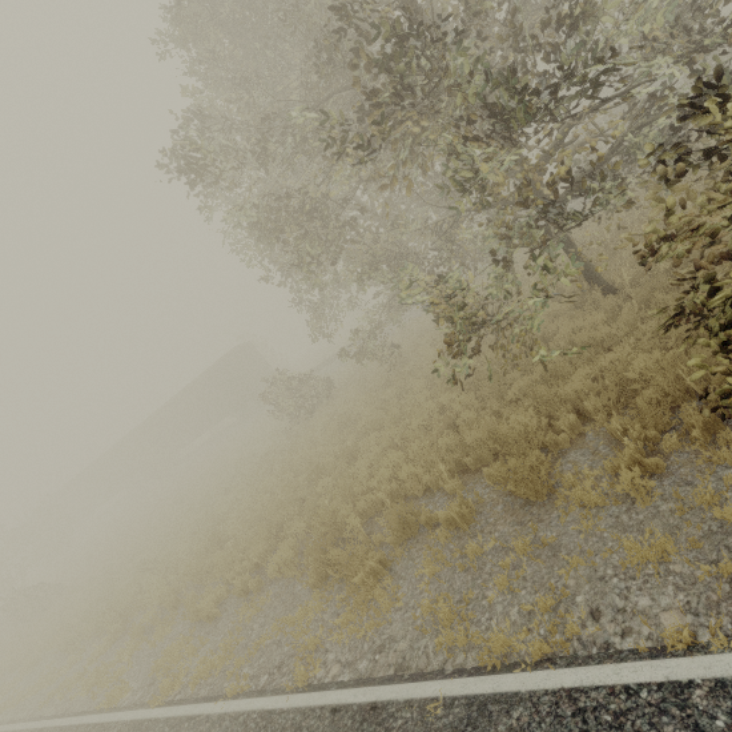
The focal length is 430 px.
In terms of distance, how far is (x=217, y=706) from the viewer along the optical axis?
20.9 feet

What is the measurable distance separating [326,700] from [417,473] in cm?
373

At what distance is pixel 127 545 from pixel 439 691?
943 inches

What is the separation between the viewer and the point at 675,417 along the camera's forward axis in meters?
5.29

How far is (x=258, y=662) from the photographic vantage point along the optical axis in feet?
22.6

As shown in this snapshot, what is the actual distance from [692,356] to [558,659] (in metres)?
3.04

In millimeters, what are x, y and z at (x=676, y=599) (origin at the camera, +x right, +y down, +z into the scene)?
(2614, 1965, 3455)

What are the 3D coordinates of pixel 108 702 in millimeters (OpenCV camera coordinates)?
(-5169, 6789, 8911)

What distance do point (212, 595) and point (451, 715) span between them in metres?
7.44

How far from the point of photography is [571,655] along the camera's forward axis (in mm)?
3723

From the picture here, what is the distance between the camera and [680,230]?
371cm

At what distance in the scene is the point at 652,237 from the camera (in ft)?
13.7

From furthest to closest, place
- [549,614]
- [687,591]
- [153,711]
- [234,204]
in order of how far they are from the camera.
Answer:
[234,204]
[153,711]
[549,614]
[687,591]

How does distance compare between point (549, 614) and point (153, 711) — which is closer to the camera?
point (549, 614)

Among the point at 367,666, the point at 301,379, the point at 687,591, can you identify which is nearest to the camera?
the point at 687,591

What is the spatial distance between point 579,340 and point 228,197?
1193cm

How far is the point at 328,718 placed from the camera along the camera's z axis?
4.81 meters

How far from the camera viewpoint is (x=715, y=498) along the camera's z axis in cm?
395

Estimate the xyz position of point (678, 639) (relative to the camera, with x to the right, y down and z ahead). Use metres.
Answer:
(2.39, 2.10, 3.15)

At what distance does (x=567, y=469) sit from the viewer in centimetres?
583

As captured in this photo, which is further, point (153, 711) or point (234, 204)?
point (234, 204)
